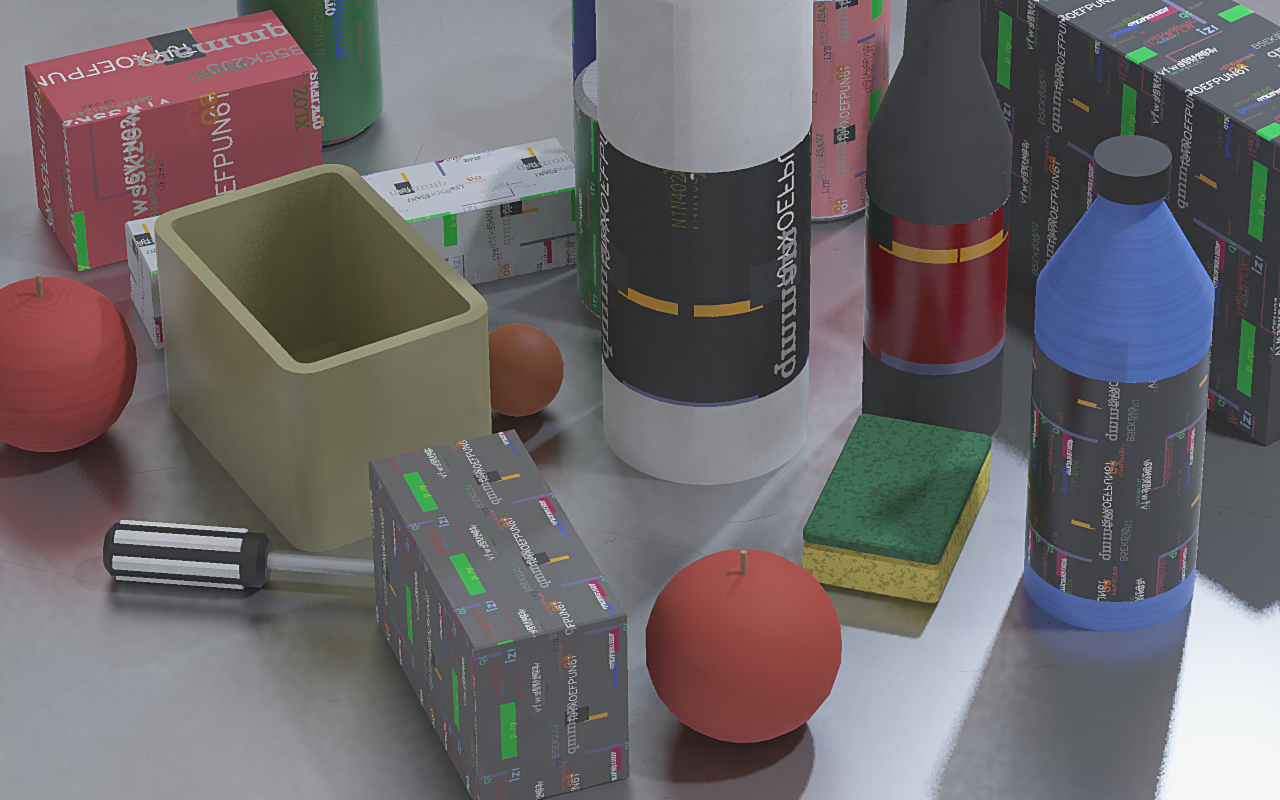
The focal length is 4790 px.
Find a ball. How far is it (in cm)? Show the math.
Pixel: (523, 369)
Edges: (524, 324), (528, 414)
Span in pixels = sqrt((528 - 524)^2 + (414 - 324)^2) = 90 px
True span: about 3.8 cm
Depth = focal length * true span / span in pixels = 4790 * 3.8 / 90 = 202.2 cm
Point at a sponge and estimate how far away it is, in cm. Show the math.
Pixel: (897, 508)
Edges: (821, 493), (973, 521)
Span in pixels = sqrt((973 - 821)^2 + (521 - 493)^2) = 155 px
True span: about 6.5 cm
Depth = focal length * true span / span in pixels = 4790 * 6.5 / 155 = 200.9 cm
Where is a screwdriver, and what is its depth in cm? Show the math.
Pixel: (207, 556)
Edges: (103, 548), (373, 568)
Span in pixels = sqrt((373 - 103)^2 + (568 - 548)^2) = 271 px
True span: about 11.1 cm
Depth = focal length * true span / span in pixels = 4790 * 11.1 / 271 = 196.2 cm
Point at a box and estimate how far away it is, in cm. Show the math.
Pixel: (167, 127)
Edges: (35, 171), (319, 108)
Span in pixels = sqrt((319 - 35)^2 + (171 - 108)^2) = 291 px
True span: about 13.3 cm
Depth = focal length * true span / span in pixels = 4790 * 13.3 / 291 = 218.9 cm
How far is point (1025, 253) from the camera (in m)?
2.12
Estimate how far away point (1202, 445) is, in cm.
190.4
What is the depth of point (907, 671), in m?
1.91
